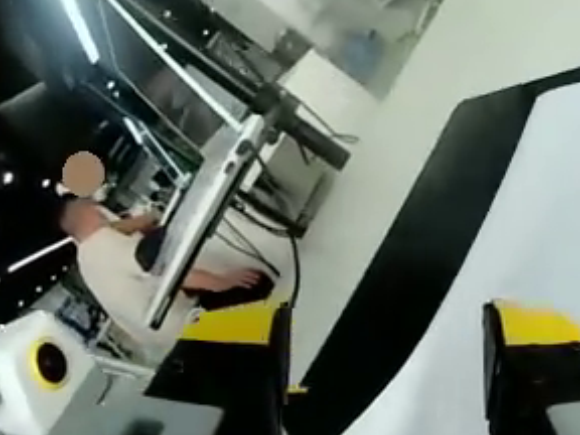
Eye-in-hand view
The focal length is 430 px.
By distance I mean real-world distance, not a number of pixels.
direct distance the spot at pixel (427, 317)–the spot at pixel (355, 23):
3.73 metres
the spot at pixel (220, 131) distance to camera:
0.52 metres
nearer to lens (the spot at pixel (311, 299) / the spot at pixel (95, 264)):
the spot at pixel (311, 299)
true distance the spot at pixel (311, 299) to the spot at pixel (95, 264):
1.39 metres
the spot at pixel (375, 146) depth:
0.48 metres
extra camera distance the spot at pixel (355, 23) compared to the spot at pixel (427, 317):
3.24 metres
